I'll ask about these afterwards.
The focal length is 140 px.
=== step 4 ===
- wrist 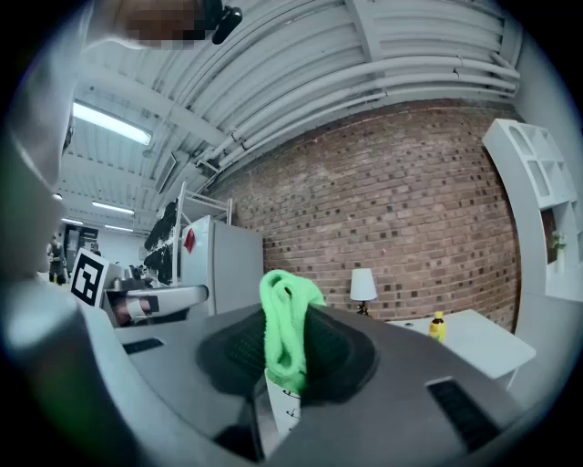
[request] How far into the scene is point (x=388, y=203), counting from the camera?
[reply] 860 mm
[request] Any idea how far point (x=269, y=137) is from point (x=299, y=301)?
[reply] 1682 mm
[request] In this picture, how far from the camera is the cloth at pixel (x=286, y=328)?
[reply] 92 mm
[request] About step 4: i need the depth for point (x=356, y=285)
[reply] 748 mm
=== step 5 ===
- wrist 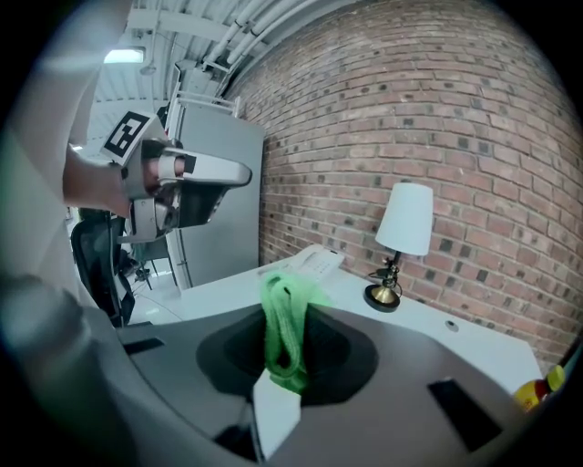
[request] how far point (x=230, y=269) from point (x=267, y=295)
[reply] 915 mm
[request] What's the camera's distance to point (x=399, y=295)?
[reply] 421 mm
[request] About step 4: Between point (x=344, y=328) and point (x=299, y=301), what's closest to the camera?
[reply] Point (x=344, y=328)
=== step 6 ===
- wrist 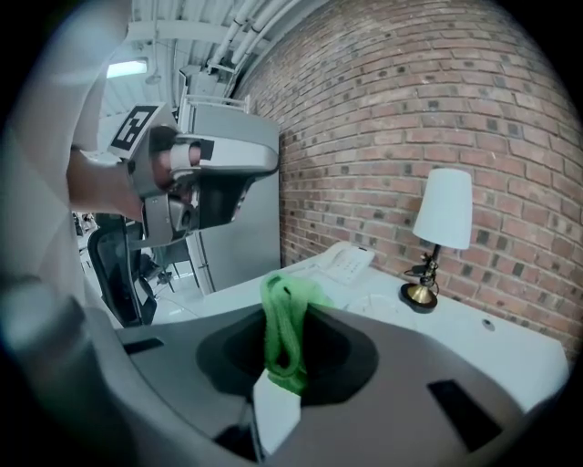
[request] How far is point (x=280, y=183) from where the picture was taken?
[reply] 963 mm
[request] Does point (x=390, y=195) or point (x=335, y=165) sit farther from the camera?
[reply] Point (x=335, y=165)
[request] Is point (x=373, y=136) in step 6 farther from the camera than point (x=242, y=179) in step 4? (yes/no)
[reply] No
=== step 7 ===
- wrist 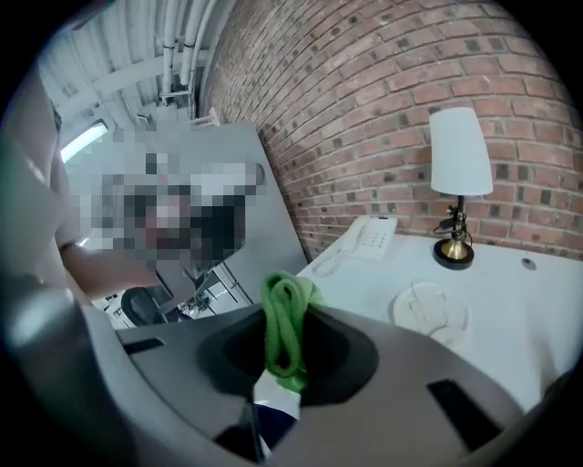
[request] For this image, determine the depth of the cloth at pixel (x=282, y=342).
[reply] 84 mm
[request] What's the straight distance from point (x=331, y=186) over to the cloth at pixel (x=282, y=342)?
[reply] 655 mm
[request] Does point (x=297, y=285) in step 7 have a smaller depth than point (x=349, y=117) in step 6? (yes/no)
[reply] Yes
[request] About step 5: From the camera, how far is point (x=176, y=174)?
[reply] 116 mm
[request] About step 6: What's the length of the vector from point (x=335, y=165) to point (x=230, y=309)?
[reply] 701 mm
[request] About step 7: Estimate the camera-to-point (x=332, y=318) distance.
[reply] 74 mm
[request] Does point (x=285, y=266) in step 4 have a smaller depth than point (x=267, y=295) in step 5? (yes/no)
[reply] No
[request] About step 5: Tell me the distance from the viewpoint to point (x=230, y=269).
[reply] 881 mm
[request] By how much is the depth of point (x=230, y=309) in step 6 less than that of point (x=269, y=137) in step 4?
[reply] 987 mm
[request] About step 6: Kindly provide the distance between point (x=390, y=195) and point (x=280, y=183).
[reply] 729 mm
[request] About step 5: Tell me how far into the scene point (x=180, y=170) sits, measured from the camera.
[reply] 115 mm
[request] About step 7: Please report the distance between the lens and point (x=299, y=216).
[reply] 949 mm
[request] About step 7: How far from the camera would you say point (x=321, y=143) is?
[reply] 540 mm
